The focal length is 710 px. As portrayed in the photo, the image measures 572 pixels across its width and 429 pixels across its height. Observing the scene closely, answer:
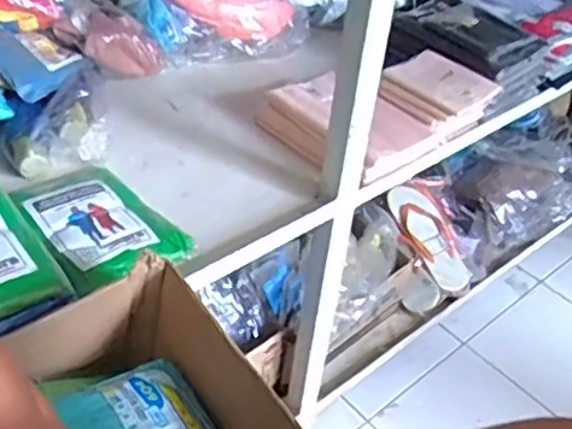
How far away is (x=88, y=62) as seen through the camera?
101.7cm

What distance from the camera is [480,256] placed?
152.3 cm

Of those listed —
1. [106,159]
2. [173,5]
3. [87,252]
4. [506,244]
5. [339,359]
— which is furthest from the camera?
[506,244]

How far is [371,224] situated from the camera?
1369 mm

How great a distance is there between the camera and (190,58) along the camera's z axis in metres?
1.15

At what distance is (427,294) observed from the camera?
4.706 feet

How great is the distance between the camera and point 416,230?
149.6 centimetres

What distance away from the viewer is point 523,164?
168.1 centimetres

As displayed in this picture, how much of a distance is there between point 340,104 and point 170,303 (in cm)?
30.7

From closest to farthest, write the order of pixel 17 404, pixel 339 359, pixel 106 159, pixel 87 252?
pixel 17 404, pixel 87 252, pixel 106 159, pixel 339 359

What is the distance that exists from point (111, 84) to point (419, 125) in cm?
46.2

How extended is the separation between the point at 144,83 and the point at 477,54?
51.1 centimetres

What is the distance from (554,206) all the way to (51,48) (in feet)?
4.00

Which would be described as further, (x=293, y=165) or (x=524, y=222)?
(x=524, y=222)

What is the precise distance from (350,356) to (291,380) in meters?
0.18

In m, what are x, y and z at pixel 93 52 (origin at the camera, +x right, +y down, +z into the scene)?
(-0.277, -0.234, 1.017)

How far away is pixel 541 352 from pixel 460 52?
0.81m

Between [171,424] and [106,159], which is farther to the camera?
[106,159]

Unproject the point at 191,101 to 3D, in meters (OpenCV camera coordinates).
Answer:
(-0.145, -0.173, 1.081)

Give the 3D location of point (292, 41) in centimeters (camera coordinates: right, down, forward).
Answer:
(1.2, -30.4, 123.5)

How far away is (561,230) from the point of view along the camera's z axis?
1.85 m

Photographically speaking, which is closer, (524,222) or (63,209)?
(63,209)

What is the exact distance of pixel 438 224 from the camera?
1.52 m
